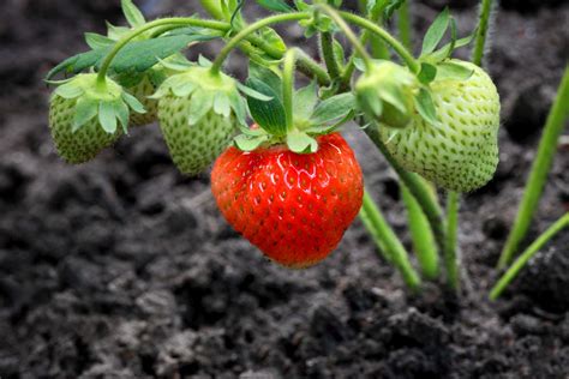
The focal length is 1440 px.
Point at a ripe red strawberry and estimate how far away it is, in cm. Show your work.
Position in the image: (291, 198)
Opposite edges: (214, 194), (360, 200)
Size in the image = √((360 − 214)² + (200 − 194)²) = 146 px
Actual size ≈ 3.7 cm
Depth = focal length × actual size / size in the image = 1440 × 3.7 / 146 = 36.5 cm
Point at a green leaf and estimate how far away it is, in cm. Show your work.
Position in the image: (149, 53)
Opposite edges: (97, 65), (202, 36)
Size in the image = √((202 − 97)² + (65 − 36)²) = 109 px
Actual size ≈ 2.7 cm
Depth = focal length × actual size / size in the image = 1440 × 2.7 / 109 = 35.7 cm
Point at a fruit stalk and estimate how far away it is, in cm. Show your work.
Position in the image: (414, 190)
Opposite edges: (370, 127), (444, 245)
Size in the image = √((444 − 370)² + (245 − 127)²) = 139 px
Actual size ≈ 4.0 cm
Depth = focal length × actual size / size in the image = 1440 × 4.0 / 139 = 41.4 cm
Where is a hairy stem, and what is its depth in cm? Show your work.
Position in the image: (151, 26)
Opposite edges: (101, 65), (226, 23)
Size in the image = √((226 − 101)² + (65 − 23)²) = 132 px
Actual size ≈ 3.2 cm
Depth = focal length × actual size / size in the image = 1440 × 3.2 / 132 = 34.9 cm
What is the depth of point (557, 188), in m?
0.51
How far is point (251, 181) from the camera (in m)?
0.37
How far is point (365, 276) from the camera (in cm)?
48.8
